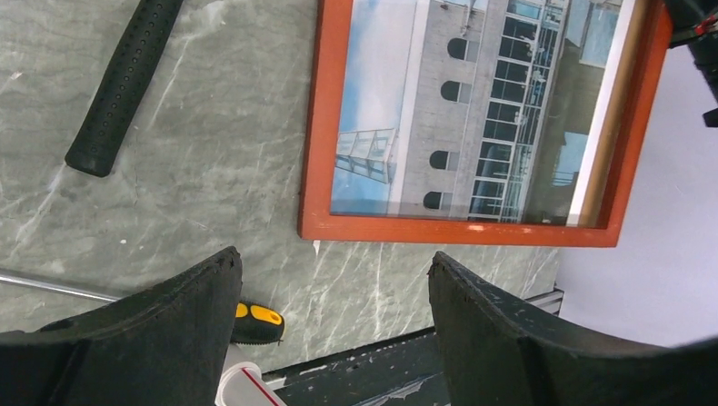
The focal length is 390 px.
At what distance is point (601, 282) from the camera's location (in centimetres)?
75.6

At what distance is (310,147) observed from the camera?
0.295m

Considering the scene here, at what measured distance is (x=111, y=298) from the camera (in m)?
0.232

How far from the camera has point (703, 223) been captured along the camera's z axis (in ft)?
2.126

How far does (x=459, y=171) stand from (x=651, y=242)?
21.67 inches

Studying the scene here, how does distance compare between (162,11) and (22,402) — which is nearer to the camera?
(22,402)

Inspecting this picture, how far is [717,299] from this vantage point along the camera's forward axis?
0.634 m

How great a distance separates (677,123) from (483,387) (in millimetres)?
804

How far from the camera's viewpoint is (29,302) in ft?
0.673

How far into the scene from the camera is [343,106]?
306 millimetres

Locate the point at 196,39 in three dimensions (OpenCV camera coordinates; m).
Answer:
(-0.098, -0.099, 0.235)

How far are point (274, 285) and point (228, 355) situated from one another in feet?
0.229

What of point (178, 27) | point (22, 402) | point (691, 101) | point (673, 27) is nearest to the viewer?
point (22, 402)

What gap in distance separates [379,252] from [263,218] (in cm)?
13.9

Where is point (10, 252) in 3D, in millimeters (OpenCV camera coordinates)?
(-179, 26, 196)

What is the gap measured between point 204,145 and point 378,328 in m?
0.266

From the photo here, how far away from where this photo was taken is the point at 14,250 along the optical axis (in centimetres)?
19.6

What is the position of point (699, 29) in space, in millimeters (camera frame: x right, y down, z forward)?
(313, -160, 367)

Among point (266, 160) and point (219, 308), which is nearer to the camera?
point (219, 308)

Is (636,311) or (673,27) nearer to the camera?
(673,27)

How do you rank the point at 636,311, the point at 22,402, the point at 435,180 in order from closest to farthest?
the point at 22,402
the point at 435,180
the point at 636,311

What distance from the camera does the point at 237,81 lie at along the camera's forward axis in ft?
0.845
